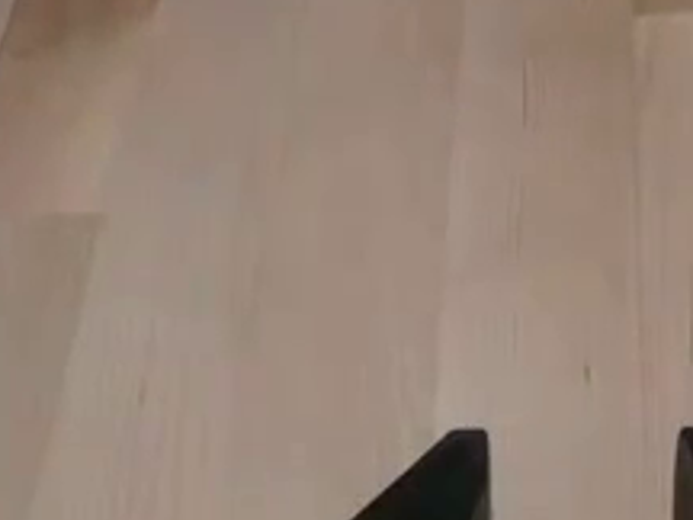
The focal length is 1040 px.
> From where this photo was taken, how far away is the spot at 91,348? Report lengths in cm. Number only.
26.6
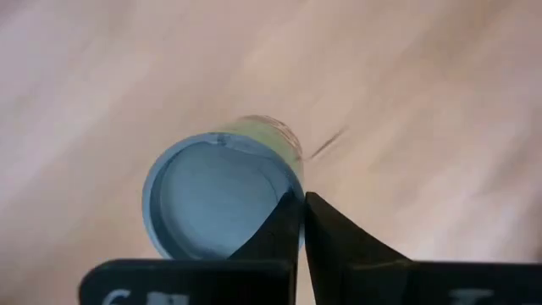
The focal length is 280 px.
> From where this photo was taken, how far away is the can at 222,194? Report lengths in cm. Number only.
12.0
